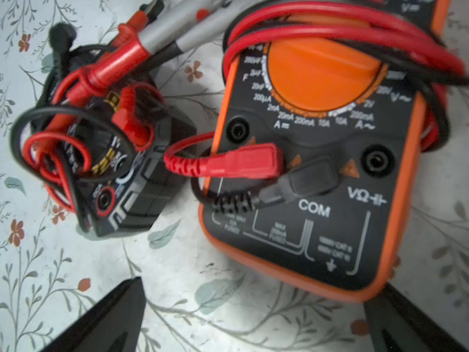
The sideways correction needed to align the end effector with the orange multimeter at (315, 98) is 0.021 metres right.
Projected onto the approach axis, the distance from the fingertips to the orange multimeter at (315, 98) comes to 0.029 metres.
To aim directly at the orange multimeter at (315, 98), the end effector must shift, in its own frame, up.
